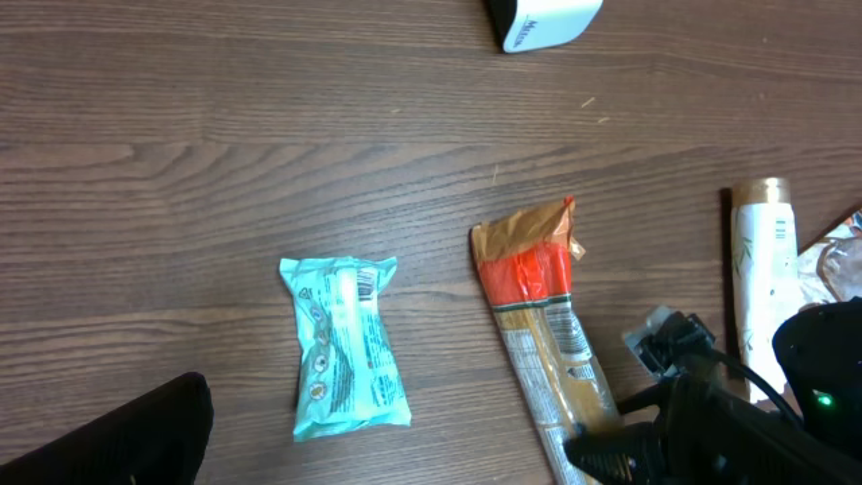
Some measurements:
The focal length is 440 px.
Measure the sideways offset of the teal packet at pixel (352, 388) from the jaws. Answer in cm.
5.6 cm to the left.
How far off are the gripper fingertips from the long orange spaghetti pack? Answer in cm.
Approx. 24.3 cm.
How much further along its pointing direction must the tool tip go to reach the level of the teal packet? Answer in cm.
Approx. 15.9 cm.
